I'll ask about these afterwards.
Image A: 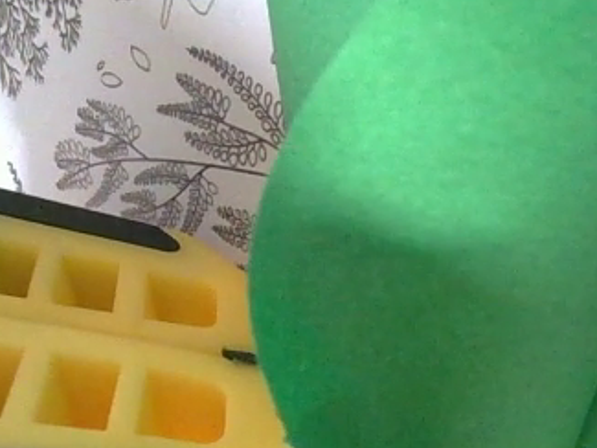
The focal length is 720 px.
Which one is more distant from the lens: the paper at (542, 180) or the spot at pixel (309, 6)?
spot at pixel (309, 6)
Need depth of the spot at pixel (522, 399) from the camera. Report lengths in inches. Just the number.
3.1
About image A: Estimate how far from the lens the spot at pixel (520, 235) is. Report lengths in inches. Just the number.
2.7
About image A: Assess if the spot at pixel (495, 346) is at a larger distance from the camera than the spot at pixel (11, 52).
No.
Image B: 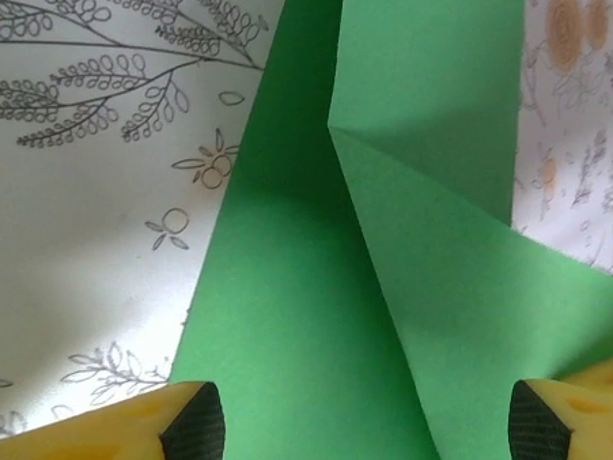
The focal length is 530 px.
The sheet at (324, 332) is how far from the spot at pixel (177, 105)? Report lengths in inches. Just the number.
2.7
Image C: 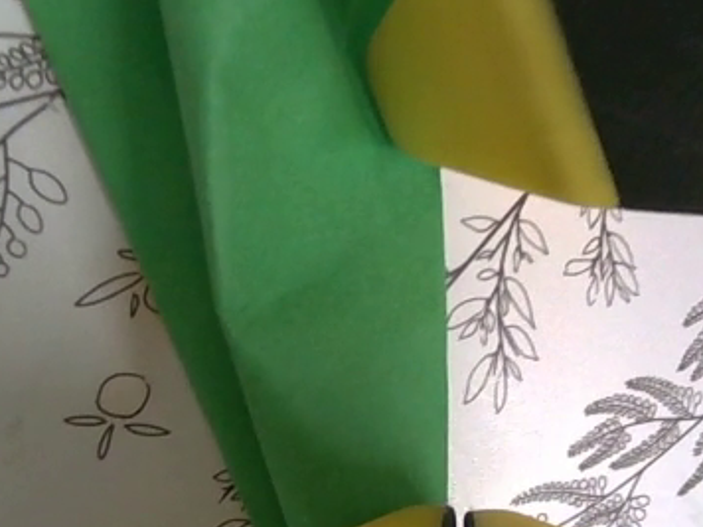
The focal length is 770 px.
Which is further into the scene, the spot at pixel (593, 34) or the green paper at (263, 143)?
green paper at (263, 143)
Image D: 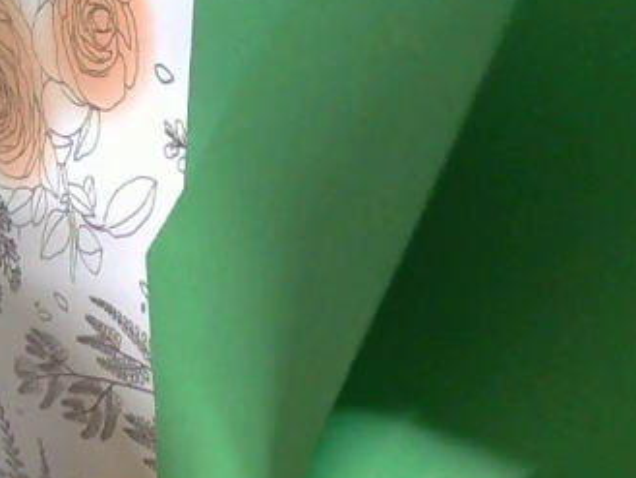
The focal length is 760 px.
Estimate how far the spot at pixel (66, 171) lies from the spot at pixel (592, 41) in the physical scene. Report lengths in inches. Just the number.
4.2
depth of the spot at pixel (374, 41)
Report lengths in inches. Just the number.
3.3
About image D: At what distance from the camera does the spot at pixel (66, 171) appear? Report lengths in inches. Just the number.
5.9
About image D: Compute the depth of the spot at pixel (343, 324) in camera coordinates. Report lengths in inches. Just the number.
3.6
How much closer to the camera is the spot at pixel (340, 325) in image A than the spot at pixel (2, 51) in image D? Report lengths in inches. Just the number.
3.3
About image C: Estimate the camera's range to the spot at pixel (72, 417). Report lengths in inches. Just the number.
3.7
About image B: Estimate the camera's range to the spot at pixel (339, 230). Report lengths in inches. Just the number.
5.6
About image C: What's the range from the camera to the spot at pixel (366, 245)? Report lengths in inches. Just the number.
4.1
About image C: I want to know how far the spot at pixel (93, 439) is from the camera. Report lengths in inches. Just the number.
3.7
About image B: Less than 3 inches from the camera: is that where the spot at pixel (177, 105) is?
No.
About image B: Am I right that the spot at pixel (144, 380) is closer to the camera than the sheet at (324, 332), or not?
Yes.
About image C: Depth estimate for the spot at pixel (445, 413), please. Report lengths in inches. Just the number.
4.2
